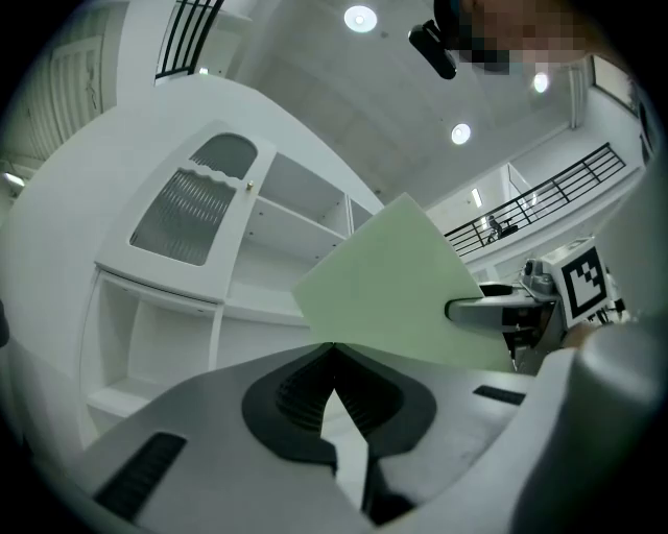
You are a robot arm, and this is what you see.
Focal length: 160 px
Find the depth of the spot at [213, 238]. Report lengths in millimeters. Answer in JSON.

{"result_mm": 300}

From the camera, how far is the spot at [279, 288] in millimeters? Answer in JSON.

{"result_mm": 610}

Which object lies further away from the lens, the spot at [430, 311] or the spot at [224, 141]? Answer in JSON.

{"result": "spot at [224, 141]"}

